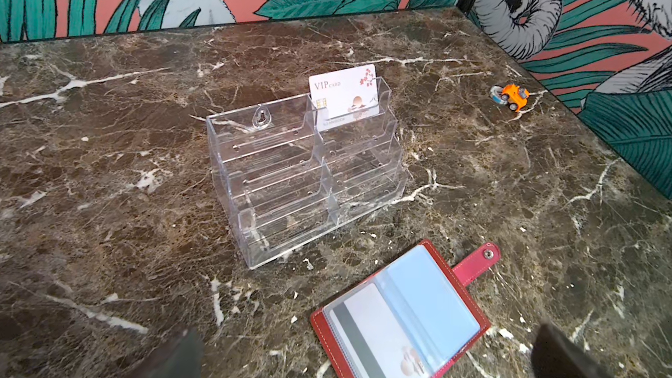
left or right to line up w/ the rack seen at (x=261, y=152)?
Hmm, left.
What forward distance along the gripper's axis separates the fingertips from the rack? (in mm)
230 mm.
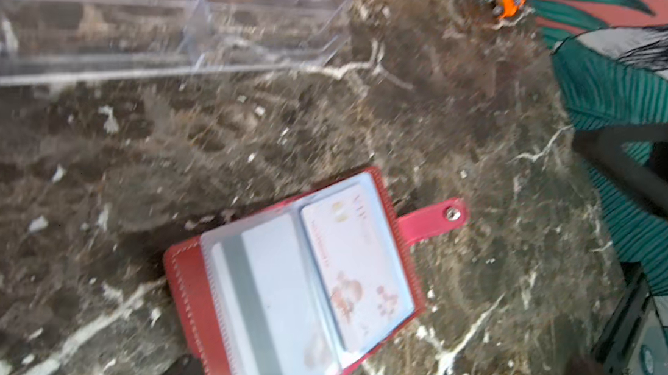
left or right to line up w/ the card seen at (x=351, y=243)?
Hmm, left.
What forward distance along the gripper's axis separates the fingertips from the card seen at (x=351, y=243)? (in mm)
146 mm.
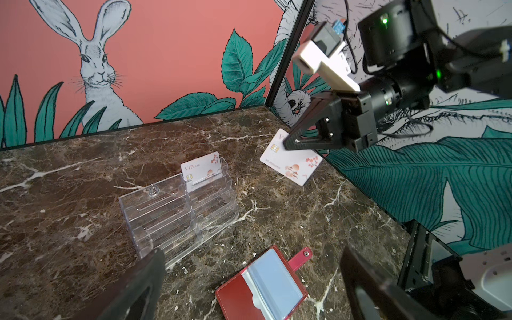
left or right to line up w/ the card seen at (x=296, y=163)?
Hmm, right.
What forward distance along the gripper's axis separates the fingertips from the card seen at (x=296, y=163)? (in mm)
179 mm.
